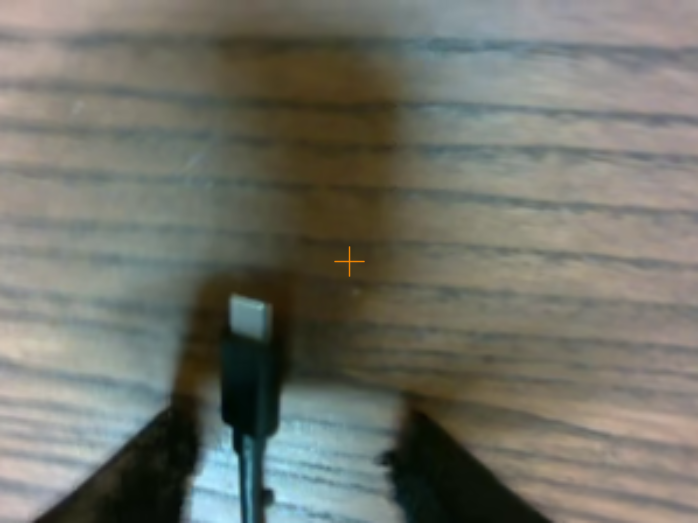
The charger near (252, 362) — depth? Around 8.6 cm
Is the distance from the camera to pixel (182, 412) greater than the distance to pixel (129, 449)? Yes
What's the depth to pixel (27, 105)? Around 7.5 cm
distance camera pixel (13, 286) Around 8.4 cm
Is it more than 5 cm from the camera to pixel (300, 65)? Yes
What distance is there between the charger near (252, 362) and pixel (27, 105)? Around 6.0 cm
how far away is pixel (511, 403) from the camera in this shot Around 10.0 cm
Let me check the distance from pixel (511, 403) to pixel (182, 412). Around 6.7 cm
